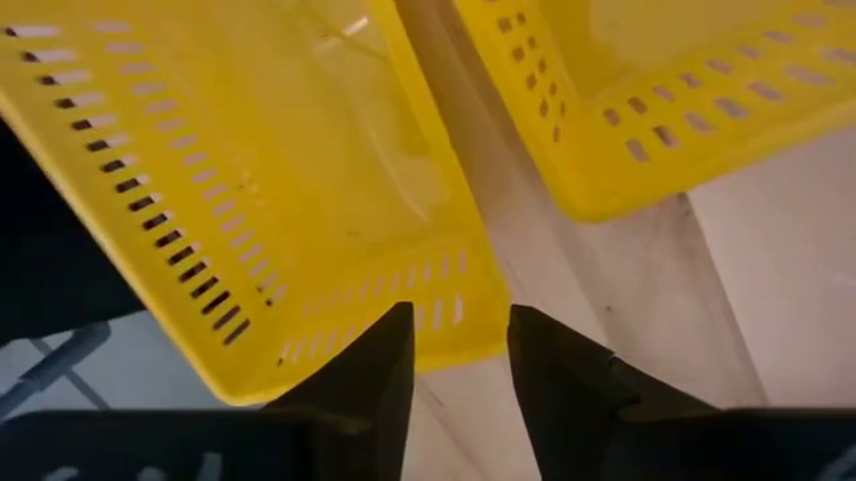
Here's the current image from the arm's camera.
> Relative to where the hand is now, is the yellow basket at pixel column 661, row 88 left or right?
right
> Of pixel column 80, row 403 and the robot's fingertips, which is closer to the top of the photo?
the robot's fingertips
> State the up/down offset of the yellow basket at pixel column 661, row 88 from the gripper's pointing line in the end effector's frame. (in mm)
up by 54
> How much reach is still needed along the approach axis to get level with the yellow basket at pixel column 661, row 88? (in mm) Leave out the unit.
31
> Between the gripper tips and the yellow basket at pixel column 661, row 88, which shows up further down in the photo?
the gripper tips
